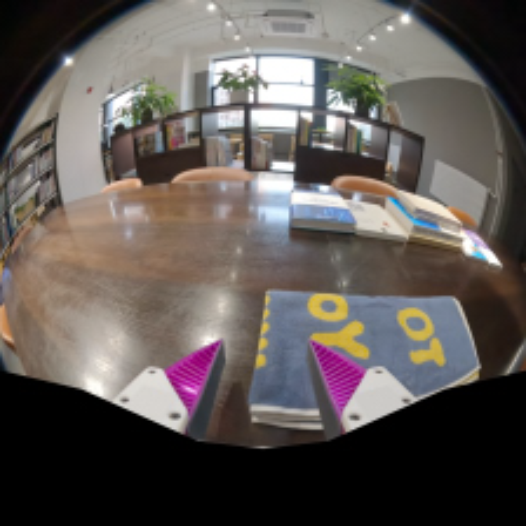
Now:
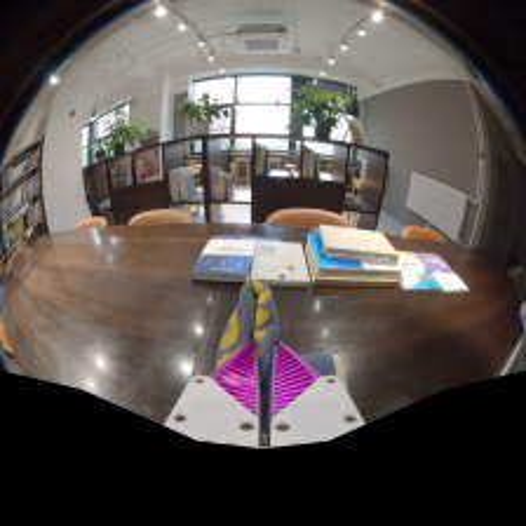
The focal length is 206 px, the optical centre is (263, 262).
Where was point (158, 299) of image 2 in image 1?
[257, 247]
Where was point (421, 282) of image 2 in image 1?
[475, 252]
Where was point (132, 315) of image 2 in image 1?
[226, 266]
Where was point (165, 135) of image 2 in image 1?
hidden
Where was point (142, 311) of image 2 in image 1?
[239, 260]
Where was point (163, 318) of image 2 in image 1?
[275, 266]
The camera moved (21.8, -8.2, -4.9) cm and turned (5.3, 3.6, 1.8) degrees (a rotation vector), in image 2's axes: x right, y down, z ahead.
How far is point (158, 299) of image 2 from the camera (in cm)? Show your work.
In image 1: (257, 247)
Lens distortion: too large to triangulate
Estimated depth ≈ 44.7 cm
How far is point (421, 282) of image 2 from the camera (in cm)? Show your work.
In image 1: (475, 252)
Lens distortion: too large to triangulate
Estimated depth ≈ 49.9 cm
